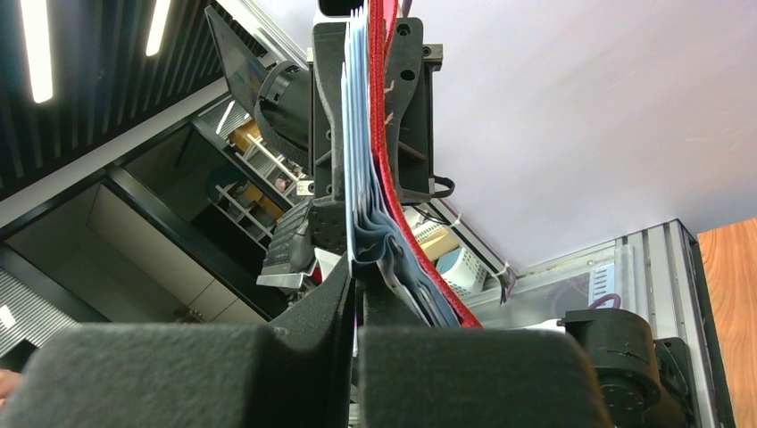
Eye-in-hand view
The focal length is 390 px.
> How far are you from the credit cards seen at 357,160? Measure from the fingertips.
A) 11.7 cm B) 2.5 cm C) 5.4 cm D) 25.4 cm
C
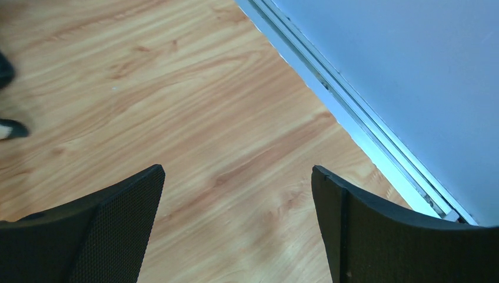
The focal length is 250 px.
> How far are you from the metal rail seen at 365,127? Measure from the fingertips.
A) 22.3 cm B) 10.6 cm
A
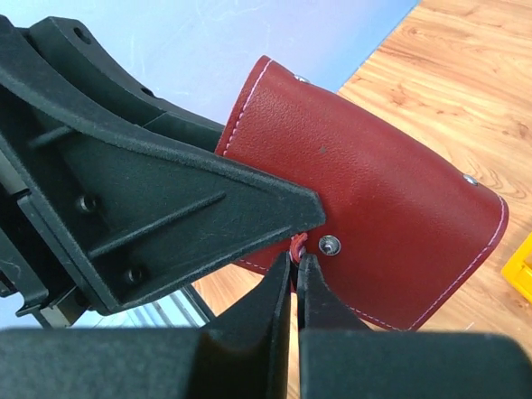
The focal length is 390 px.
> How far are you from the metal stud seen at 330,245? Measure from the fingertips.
1.5 cm.
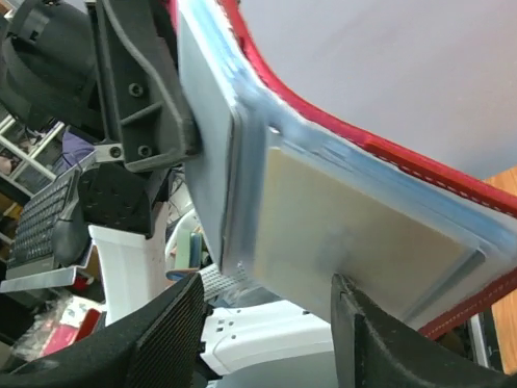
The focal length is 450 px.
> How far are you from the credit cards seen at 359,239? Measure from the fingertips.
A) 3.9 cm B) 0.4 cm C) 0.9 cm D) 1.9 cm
A
